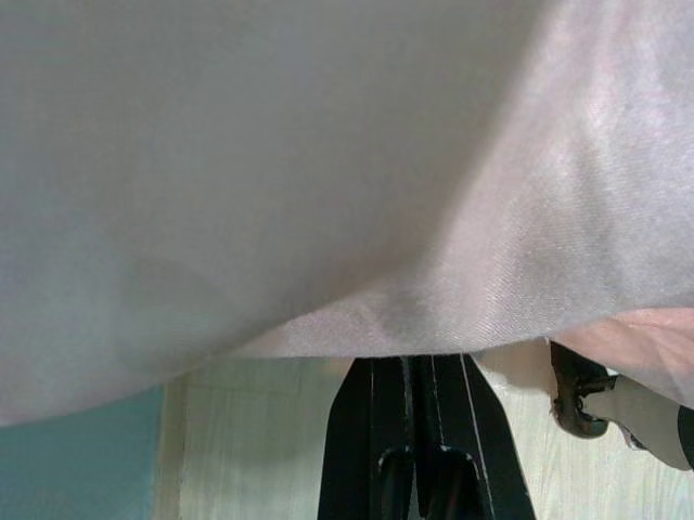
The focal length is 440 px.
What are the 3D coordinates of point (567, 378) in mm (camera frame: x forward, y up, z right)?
(565, -155, 278)

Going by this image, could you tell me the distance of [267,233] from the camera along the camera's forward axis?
0.228 ft

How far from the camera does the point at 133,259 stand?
0.245ft

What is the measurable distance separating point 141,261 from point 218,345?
1.9 cm

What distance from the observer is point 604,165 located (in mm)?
64

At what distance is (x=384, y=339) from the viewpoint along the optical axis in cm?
6.8

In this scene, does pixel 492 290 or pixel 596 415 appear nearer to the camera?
pixel 492 290

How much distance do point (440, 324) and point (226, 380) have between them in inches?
24.40

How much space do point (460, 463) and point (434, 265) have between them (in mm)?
30

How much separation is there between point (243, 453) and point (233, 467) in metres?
0.03

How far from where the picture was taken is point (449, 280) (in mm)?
67

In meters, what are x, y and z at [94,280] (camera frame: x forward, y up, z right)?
(0.077, -0.004, -0.045)

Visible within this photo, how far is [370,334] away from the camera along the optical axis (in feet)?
0.22

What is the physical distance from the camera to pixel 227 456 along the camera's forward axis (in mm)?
624

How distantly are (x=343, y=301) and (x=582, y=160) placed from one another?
42 mm

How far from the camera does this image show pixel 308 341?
0.07 metres

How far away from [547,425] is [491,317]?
2.065 ft

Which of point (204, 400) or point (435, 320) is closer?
point (435, 320)

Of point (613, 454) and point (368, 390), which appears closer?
point (368, 390)

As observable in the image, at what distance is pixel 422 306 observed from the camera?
0.07 m

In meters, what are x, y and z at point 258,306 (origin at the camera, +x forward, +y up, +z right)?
(0.072, -0.008, -0.015)
